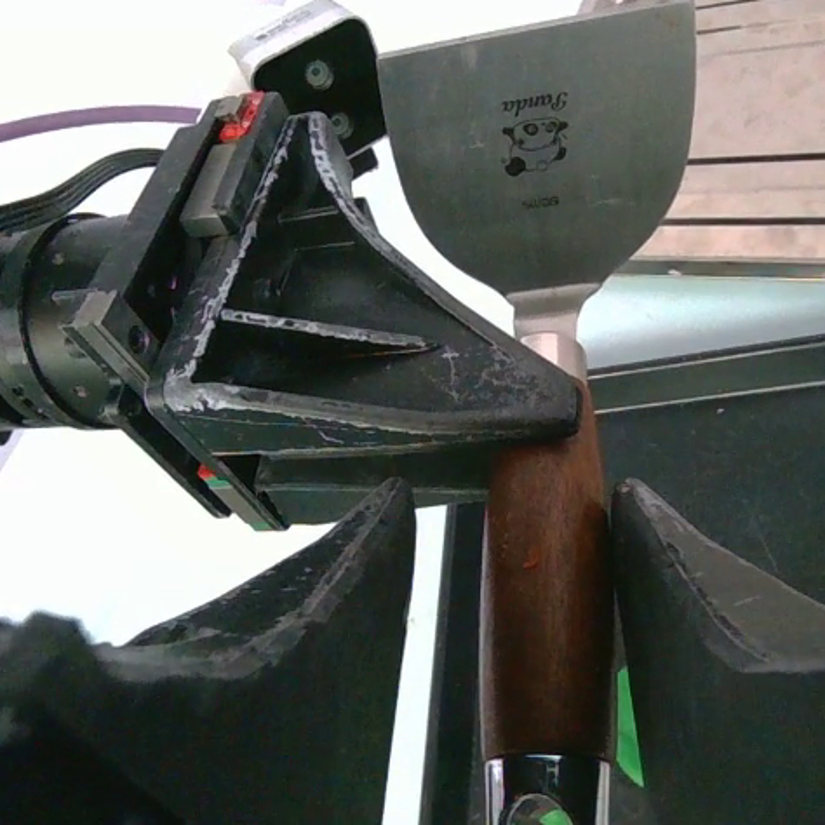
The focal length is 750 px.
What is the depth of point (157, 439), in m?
0.17
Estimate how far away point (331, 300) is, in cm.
17.6
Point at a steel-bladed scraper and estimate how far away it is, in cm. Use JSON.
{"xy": [536, 112], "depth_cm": 19.9}
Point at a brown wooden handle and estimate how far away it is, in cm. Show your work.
Position in the image: (547, 542)
Edges: (547, 444), (547, 752)
Size in the image = 752 - 444 = 308 px
True size ≈ 5.6 cm
Distance = focal length × true size / size in the image = 750 × 5.6 / 308 = 13.6 cm
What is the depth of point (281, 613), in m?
0.09
